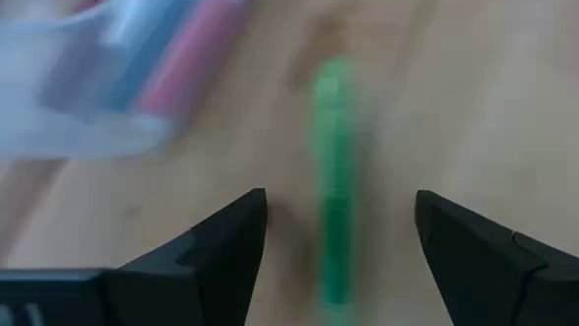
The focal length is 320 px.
<question>Along the approach vector, what's the offset from the TCP to the green marker located at [335, 168]?</question>
<answer>0.6 cm</answer>
<question>Estimate the left/right move needed to align the gripper with the green marker located at [335, 168].</question>
<answer>left 0.4 cm</answer>
<question>How far is the green marker located at [335, 168] displaced vertically from the end effector's aim, in the end effector frame?</question>
<answer>up 1.2 cm</answer>
